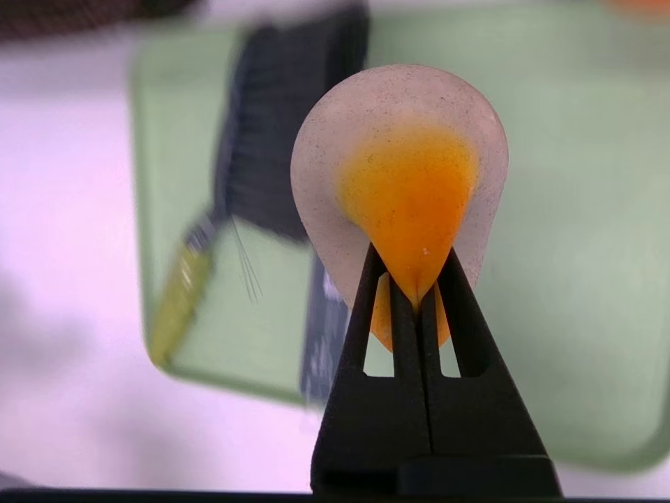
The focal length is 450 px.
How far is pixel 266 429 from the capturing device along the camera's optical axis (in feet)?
1.199

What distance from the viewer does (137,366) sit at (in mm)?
412

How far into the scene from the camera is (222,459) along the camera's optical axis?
38.9 cm

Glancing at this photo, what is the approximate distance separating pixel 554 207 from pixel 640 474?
0.553 ft

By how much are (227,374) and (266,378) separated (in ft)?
0.118

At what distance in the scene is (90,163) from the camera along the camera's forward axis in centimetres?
39.8

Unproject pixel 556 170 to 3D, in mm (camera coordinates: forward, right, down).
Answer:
(252, 128, -47)

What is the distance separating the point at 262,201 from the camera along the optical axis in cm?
28.5

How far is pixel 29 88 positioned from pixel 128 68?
115 millimetres

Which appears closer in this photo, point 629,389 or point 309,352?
point 629,389

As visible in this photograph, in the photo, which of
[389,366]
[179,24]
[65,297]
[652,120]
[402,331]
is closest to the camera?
[402,331]

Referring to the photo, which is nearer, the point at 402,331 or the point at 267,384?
the point at 402,331

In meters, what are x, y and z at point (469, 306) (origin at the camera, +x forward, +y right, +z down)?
(0.090, 0.027, 0.011)

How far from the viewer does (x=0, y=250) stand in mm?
463

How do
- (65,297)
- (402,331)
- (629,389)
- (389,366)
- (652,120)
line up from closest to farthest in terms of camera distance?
(402,331) → (652,120) → (629,389) → (389,366) → (65,297)

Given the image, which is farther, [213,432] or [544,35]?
[213,432]

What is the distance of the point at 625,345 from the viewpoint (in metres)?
0.250

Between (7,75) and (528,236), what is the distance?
0.463 m

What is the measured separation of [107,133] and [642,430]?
441mm

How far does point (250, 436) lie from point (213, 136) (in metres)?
0.239

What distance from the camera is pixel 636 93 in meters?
0.232

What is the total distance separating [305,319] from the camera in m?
0.332

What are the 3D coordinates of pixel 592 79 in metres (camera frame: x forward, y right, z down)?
(0.239, 0.142, -0.095)
